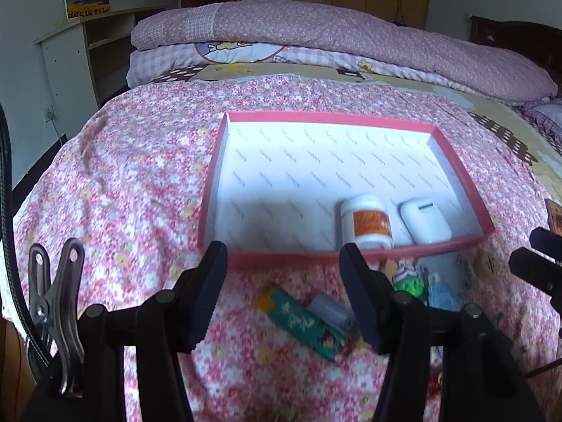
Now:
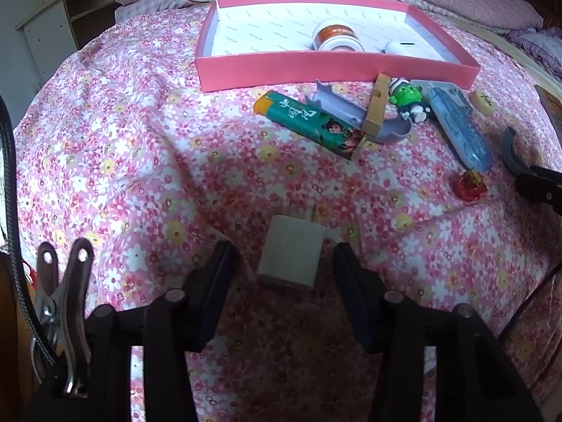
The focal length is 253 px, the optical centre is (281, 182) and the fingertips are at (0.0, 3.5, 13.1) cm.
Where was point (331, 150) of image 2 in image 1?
[321, 356]
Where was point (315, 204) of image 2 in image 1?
[298, 404]
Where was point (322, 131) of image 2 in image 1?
[317, 344]
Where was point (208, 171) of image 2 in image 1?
[212, 364]
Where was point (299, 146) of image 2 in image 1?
[293, 352]
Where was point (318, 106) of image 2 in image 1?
[317, 310]
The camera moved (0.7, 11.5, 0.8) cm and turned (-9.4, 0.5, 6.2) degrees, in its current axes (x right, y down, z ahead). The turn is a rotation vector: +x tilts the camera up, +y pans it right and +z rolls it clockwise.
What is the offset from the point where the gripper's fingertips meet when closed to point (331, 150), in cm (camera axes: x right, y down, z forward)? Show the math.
Match in image 1: (321, 356)
Lens distortion: too large to triangulate
Estimated depth ≈ 15.8 cm
Right of the camera = (x - centre x) × depth / focal length = (331 - 281) × 15.8 / 253 = 3.1 cm
Down from the camera = (y - centre y) × depth / focal length = (150 - 182) × 15.8 / 253 = -2.0 cm
Offset = (right, down, depth) - fingertips = (3.1, -2.0, 15.8) - (0.0, 3.5, 13.1) = (3.1, -5.5, 2.7) cm
Between the fingers? no
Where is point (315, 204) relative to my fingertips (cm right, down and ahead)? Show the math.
Match in image 1: (298, 404)
Lens distortion: too large to triangulate
Estimated depth ≈ 13.8 cm
Right of the camera = (x - centre x) × depth / focal length = (315 - 281) × 13.8 / 253 = 1.9 cm
Down from the camera = (y - centre y) × depth / focal length = (204 - 182) × 13.8 / 253 = 1.2 cm
Offset = (right, down, depth) - fingertips = (1.9, 1.2, 13.8) - (0.0, 3.5, 13.1) = (1.9, -2.3, 0.7) cm
Between the fingers? no
